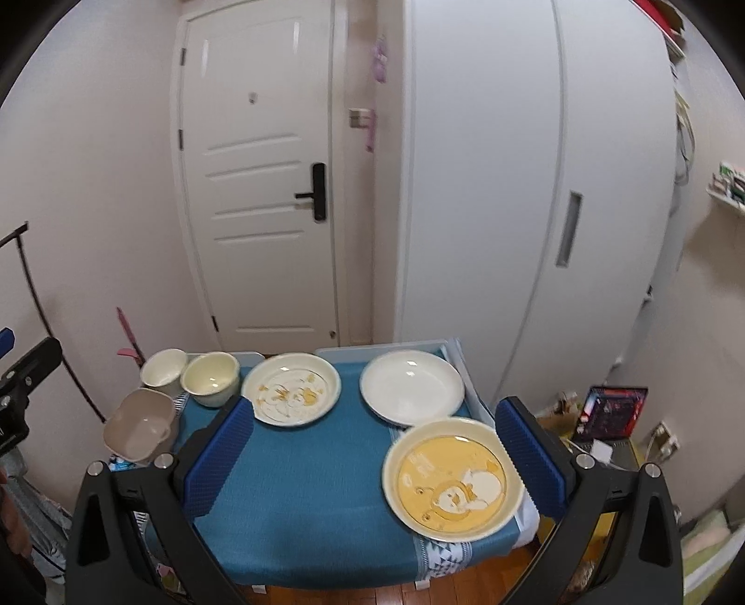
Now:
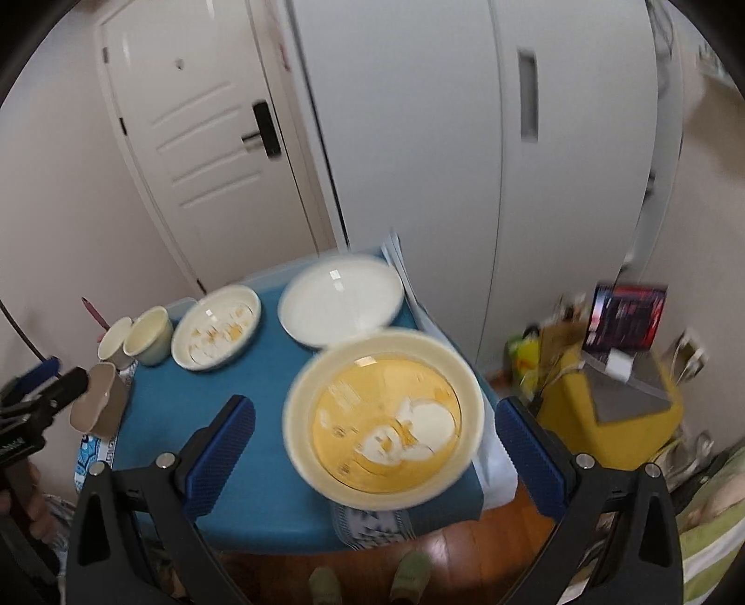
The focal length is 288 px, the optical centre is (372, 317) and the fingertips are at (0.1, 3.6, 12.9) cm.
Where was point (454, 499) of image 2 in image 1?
[501, 536]
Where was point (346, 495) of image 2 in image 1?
[433, 533]
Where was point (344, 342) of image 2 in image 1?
[421, 423]
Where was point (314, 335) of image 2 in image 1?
[391, 413]
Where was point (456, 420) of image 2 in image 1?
[502, 484]
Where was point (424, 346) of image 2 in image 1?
[481, 432]
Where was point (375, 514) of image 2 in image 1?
[448, 546]
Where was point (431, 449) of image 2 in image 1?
[487, 502]
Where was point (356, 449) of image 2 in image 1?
[433, 502]
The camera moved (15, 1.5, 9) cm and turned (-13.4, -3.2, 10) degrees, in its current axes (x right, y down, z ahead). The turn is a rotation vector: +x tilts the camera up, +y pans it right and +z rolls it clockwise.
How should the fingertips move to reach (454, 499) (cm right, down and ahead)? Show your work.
Match in image 1: (501, 536)
Lens distortion: too large to triangulate
Depth by eye ≈ 21.8 cm
Right of the camera ≈ 7.5 cm
Down from the camera ≈ 16.8 cm
From the fingertips = (right, down, depth) - fingertips = (7.5, 16.8, 21.8) - (0.1, 3.6, 12.9) = (7.4, 13.2, 8.9) cm
If I closed now, would that point be between the fingertips? no
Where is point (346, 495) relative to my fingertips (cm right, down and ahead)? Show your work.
Match in image 1: (433, 533)
Lens distortion: too large to triangulate
Depth by eye ≈ 21.9 cm
Right of the camera ≈ -2.3 cm
Down from the camera ≈ 15.8 cm
From the fingertips = (right, down, depth) - fingertips = (-2.3, 15.8, 21.9) - (0.1, 3.6, 12.9) = (-2.4, 12.2, 9.0) cm
If I closed now, would that point be between the fingertips? no
